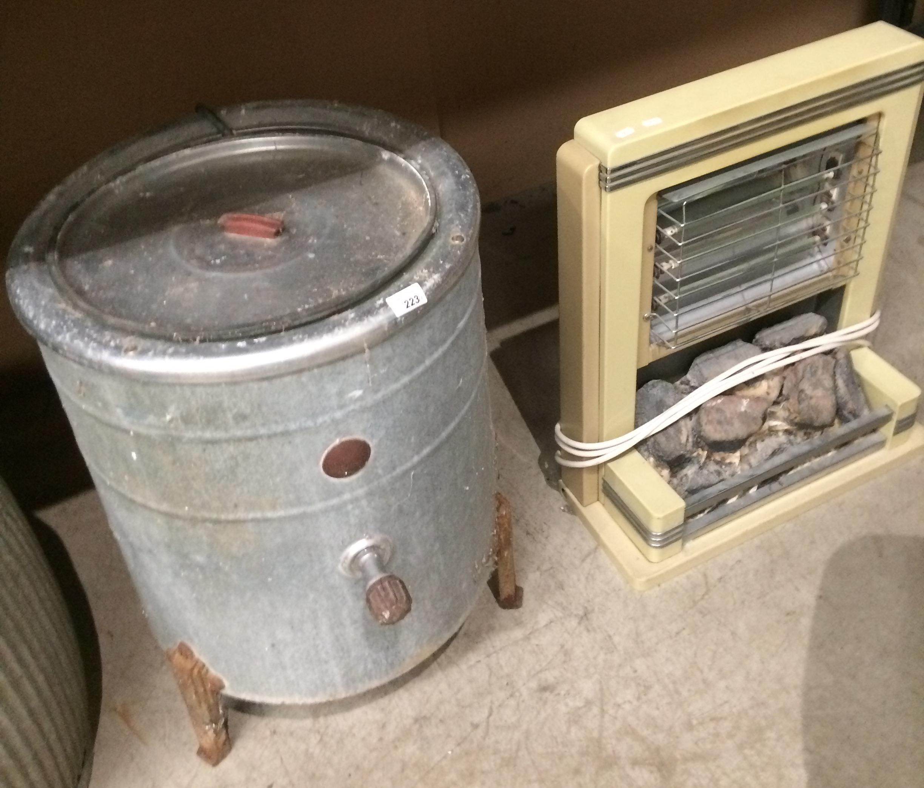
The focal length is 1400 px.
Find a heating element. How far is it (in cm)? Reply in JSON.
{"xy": [760, 233], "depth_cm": 159.6}
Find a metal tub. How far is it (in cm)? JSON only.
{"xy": [281, 399], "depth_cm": 120.3}
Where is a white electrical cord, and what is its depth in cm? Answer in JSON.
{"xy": [708, 392], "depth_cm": 164.5}
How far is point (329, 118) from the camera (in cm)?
146.5
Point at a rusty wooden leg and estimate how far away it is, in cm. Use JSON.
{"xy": [201, 703], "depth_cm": 145.7}
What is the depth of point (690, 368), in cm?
171.4
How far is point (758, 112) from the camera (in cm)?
145.7
